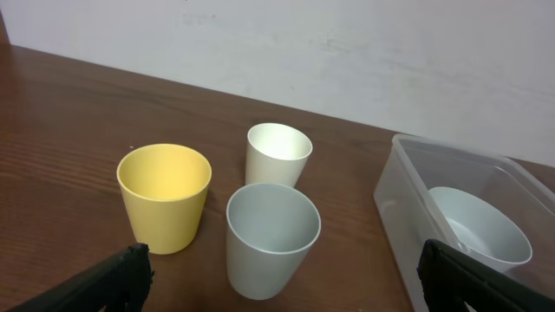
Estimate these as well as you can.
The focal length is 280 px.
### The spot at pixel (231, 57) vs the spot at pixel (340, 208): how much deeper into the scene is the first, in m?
By about 0.172 meters.

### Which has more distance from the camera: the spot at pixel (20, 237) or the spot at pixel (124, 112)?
The spot at pixel (124, 112), it's more distant.

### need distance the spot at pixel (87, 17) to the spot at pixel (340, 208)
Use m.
Just about 0.566 meters.

